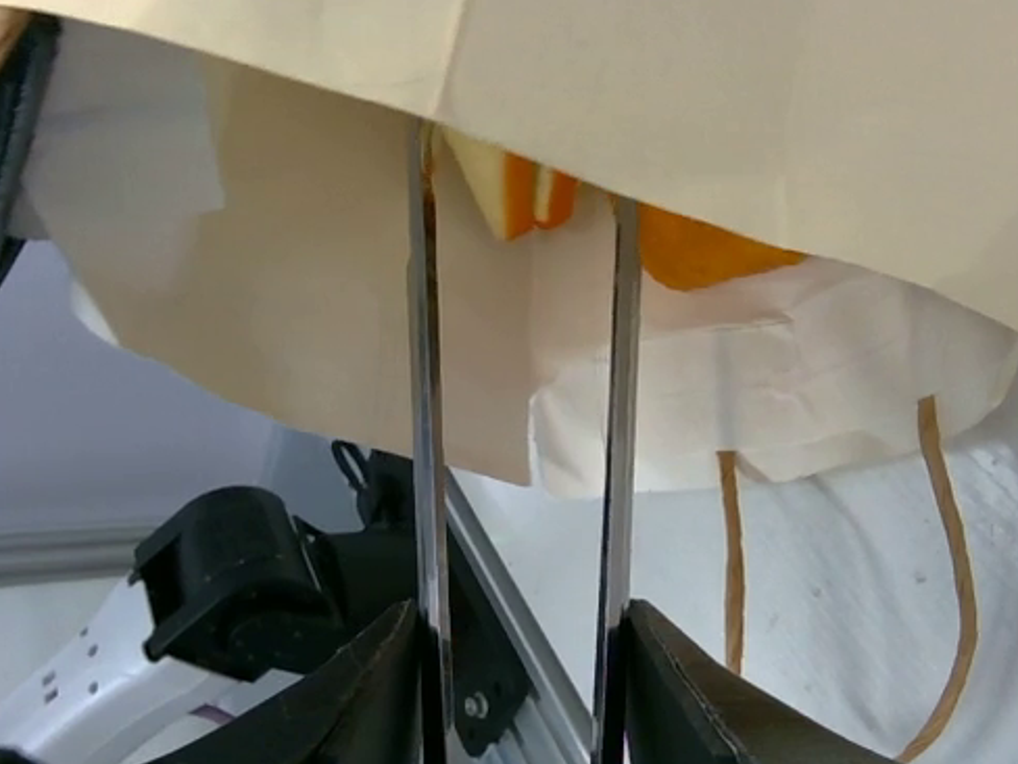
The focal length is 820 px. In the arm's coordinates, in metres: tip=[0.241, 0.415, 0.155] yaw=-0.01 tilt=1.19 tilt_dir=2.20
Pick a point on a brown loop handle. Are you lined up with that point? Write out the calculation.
Brown loop handle: at (3, 24)
Going straight down, the gripper lands at: (950, 549)
Gap right in the picture ≈ -0.042 m
Gap up in the picture ≈ 0.098 m
Picture right, in the arm's axes = (cos(yaw), sin(yaw)) = (cos(-0.01), sin(-0.01)) = (1.000, -0.010)
Picture up, in the arm's axes = (-sin(yaw), cos(yaw)) = (0.010, 1.000)
Move = gap right × picture right + gap up × picture up = -0.042 × (1.000, -0.010) + 0.098 × (0.010, 1.000) = (-0.041, 0.098) m
Target = tip + move = (0.241, 0.415) + (-0.041, 0.098) = (0.200, 0.513) m
Length of the move = √((-0.041)² + 0.098²) = 0.106 m
Lined up (within 0.02 m)? 0.106 ≥ 0.02, so no
